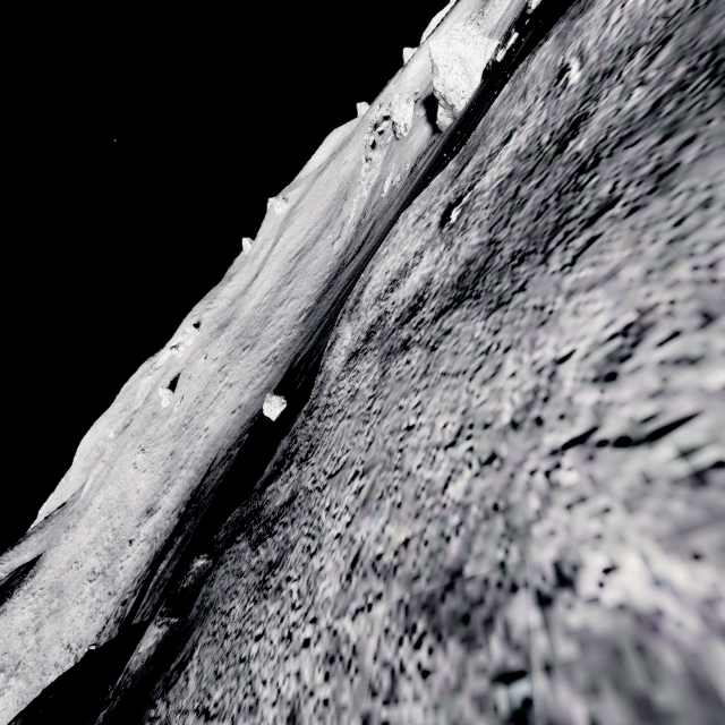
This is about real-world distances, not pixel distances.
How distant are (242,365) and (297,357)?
19539mm

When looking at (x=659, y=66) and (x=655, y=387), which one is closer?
(x=655, y=387)

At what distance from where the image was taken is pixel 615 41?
1311 millimetres

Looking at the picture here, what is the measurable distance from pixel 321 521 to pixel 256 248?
7909cm

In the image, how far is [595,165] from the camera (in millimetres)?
1073

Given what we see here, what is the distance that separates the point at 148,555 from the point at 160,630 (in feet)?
90.2

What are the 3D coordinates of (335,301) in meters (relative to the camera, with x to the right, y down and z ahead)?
(-1.30, -2.96, 17.70)

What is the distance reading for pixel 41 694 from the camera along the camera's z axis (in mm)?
5551

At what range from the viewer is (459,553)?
824 mm

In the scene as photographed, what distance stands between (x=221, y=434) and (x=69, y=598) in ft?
109

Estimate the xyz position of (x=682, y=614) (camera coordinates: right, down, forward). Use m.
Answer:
(0.42, 0.33, 0.48)

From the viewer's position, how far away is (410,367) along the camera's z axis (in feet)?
4.84

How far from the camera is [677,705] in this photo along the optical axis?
17.6 inches

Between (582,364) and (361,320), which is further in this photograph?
(361,320)

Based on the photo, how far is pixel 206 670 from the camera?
5.49ft

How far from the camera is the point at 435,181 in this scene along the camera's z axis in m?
2.54

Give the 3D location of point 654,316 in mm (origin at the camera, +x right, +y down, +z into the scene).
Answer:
(555, -87, 690)

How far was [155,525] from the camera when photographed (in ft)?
101

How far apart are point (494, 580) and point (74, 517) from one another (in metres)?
80.7

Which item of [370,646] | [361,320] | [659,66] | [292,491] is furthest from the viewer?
[361,320]

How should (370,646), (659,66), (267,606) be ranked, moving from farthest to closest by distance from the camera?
(267,606) > (659,66) > (370,646)

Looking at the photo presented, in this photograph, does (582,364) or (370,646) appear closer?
(582,364)

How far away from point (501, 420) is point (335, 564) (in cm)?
77
